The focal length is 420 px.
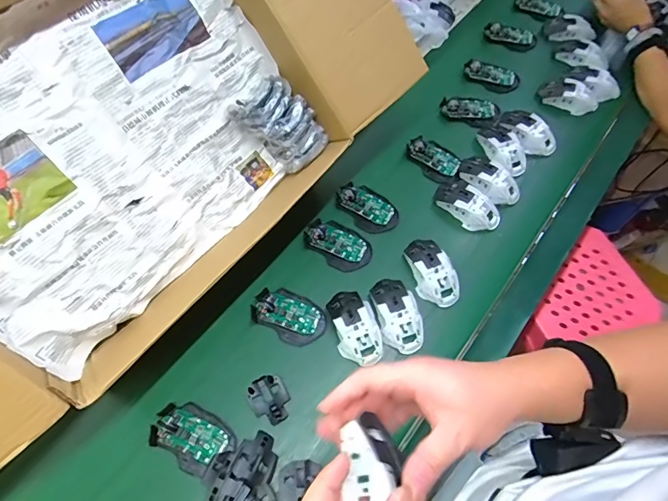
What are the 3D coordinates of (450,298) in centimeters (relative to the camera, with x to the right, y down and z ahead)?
(18.0, 7.4, 65.6)

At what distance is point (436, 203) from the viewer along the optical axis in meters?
0.742

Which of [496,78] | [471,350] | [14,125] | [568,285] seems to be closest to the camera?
[14,125]

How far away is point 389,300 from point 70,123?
477mm

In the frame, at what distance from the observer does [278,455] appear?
0.568 meters

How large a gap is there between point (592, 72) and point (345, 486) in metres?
0.908

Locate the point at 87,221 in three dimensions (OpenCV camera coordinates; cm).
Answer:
(-30.3, -3.5, 52.1)

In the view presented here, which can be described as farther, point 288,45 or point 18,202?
point 288,45

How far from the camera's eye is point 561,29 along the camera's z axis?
92.4 centimetres

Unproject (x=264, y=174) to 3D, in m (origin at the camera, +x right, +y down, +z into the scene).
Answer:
(-0.108, -0.119, 0.662)

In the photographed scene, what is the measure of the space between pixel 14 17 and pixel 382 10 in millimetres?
455

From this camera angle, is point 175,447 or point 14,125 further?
point 175,447

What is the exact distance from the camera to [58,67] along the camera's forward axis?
502 millimetres

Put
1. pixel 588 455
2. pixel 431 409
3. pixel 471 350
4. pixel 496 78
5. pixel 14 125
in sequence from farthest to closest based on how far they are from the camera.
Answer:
pixel 496 78 > pixel 471 350 > pixel 14 125 > pixel 588 455 > pixel 431 409

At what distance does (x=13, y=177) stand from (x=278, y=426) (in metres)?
0.445

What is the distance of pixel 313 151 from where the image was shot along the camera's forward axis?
65.0 centimetres

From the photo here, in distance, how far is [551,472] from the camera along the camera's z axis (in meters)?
0.349

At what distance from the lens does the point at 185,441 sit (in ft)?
1.852

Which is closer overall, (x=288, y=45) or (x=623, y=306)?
(x=288, y=45)

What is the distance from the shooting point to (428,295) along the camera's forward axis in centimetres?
66.1

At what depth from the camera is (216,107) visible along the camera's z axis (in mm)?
616

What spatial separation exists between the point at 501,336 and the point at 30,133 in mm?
683
